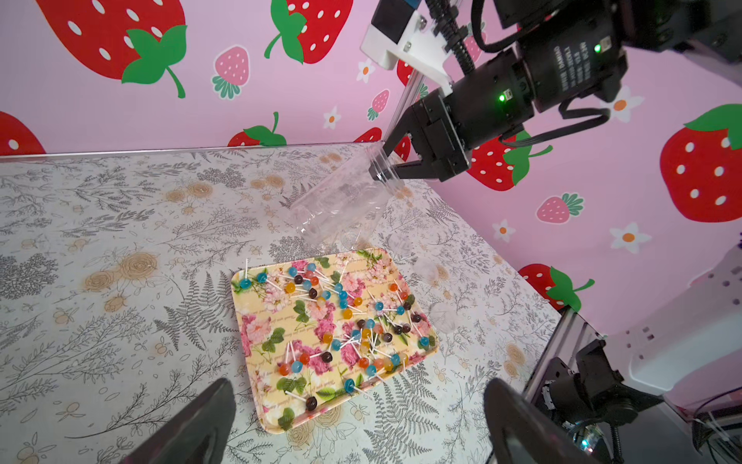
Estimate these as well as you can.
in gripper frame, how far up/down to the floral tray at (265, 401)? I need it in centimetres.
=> down by 20.8 centimetres
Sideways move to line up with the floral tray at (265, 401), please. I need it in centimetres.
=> left by 11.3 centimetres
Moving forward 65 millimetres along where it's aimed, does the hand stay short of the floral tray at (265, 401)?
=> yep
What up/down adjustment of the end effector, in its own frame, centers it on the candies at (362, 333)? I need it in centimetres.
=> down by 21.2 centimetres
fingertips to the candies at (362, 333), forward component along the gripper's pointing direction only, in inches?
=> 9.2 inches
